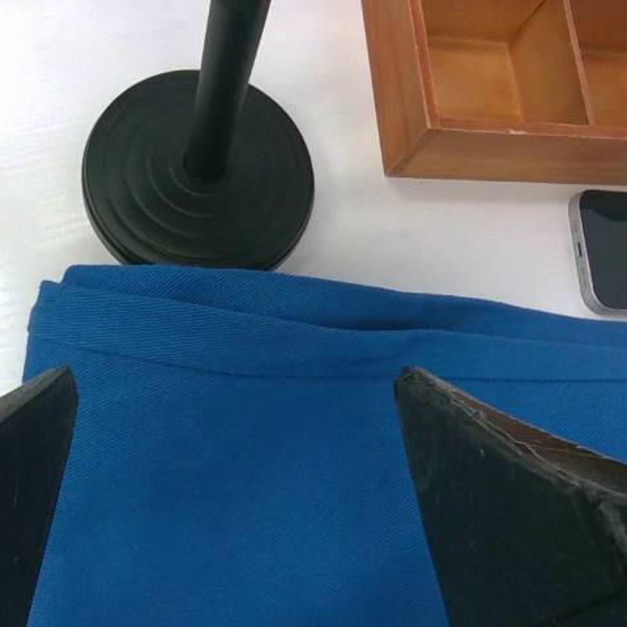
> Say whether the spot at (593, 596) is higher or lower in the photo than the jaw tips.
lower
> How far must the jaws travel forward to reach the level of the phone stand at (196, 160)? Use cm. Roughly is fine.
around 13cm
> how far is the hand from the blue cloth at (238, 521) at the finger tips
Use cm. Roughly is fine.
around 10cm
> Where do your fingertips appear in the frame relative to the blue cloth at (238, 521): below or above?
above
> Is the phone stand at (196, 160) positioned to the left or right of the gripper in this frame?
left
